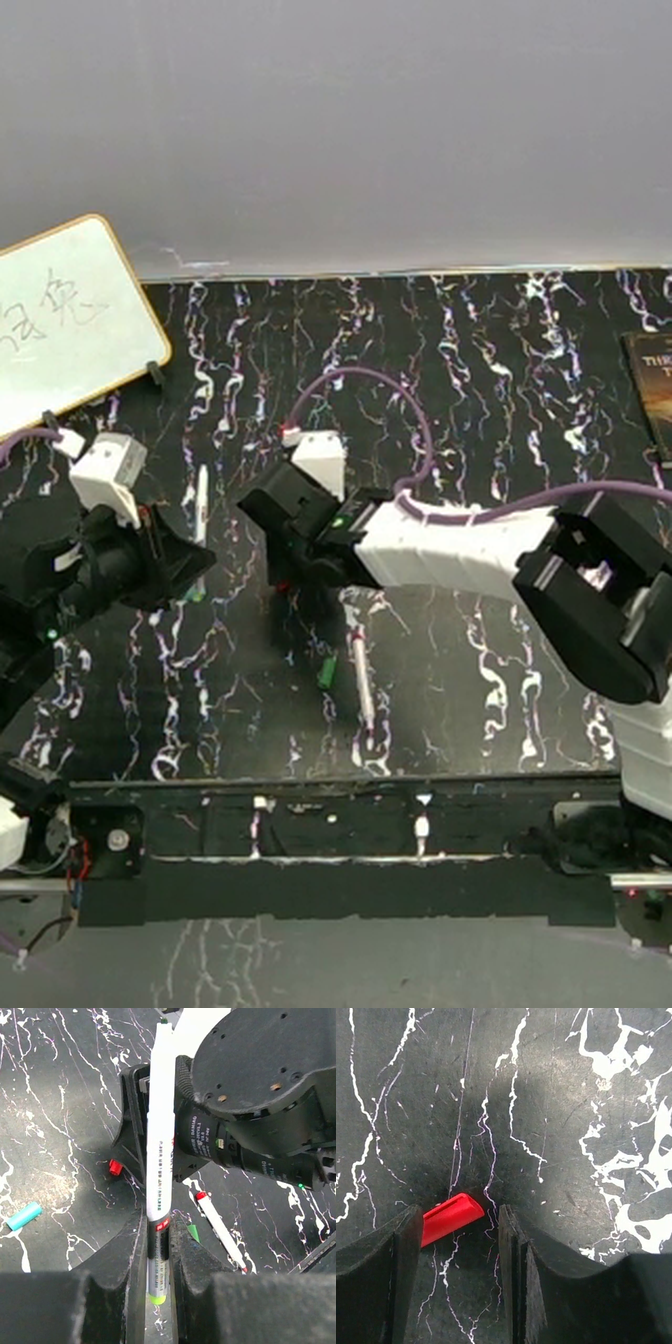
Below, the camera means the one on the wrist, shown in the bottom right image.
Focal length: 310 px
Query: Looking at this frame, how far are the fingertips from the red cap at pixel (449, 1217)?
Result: 0.006 m
